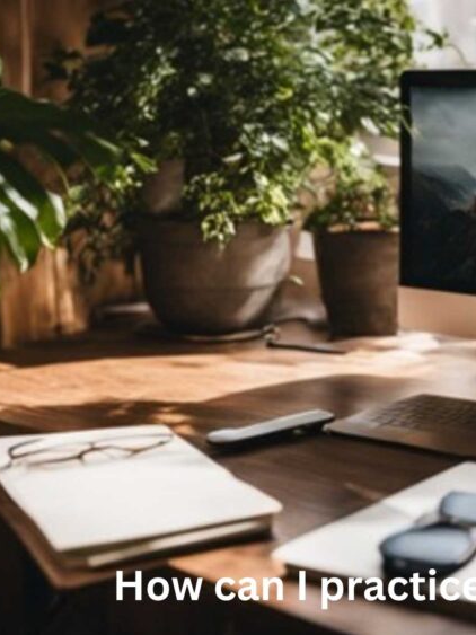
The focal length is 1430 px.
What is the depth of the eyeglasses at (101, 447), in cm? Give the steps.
Edges: (6, 455), (171, 440)
Real size ≈ 19.4 cm
Size in pixels = √((171 − 6)² + (455 − 440)²) = 166 px
Distance from the camera = focal length × real size ÷ size in pixels = 1430 × 19.4 ÷ 166 = 167.1 cm
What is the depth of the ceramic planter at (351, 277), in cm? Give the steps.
Edges: (355, 229), (355, 337)
Real size ≈ 18.7 cm
Size in pixels = 337 − 229 = 108 px
Distance from the camera = focal length × real size ÷ size in pixels = 1430 × 18.7 ÷ 108 = 247.6 cm
